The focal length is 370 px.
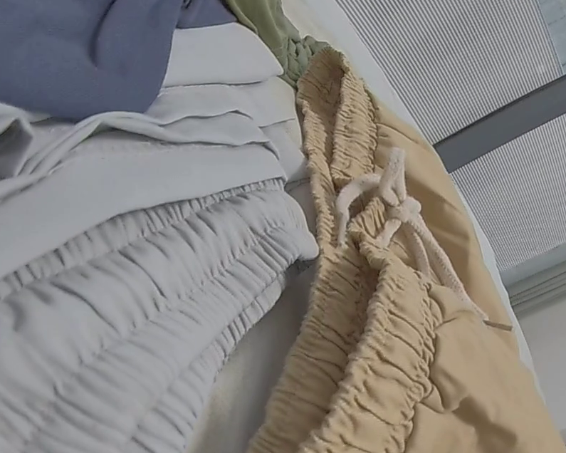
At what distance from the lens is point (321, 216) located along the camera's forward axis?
0.520 ft

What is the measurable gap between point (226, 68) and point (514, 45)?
5.100ft

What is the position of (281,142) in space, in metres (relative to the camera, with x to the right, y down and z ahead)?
(-0.001, -0.043, 0.190)

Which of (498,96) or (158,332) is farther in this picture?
(498,96)

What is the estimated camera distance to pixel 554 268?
5.312 ft

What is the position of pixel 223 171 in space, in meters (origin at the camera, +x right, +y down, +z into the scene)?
(-0.018, -0.016, 0.111)

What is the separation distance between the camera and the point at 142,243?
0.261 ft

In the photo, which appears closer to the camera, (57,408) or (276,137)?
(57,408)

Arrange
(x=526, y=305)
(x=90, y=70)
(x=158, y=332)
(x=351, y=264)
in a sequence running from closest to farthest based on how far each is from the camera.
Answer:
(x=158, y=332), (x=90, y=70), (x=351, y=264), (x=526, y=305)

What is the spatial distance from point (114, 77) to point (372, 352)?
10.9 cm

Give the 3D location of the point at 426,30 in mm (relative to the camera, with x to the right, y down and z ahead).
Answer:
(504, -767, 1285)

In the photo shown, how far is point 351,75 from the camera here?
260mm

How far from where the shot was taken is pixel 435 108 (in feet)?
4.827

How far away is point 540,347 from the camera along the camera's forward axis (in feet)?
5.587

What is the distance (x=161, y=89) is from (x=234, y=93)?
4.4 cm

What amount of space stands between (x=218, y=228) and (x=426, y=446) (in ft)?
0.273

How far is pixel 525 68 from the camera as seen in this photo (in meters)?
1.287

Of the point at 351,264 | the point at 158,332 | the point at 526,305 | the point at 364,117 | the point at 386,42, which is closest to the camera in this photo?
the point at 158,332

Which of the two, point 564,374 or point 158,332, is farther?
point 564,374

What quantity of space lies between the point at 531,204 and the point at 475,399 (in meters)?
1.893

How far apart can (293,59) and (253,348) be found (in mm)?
242

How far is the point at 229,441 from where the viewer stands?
9.0cm

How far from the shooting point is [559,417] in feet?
4.499
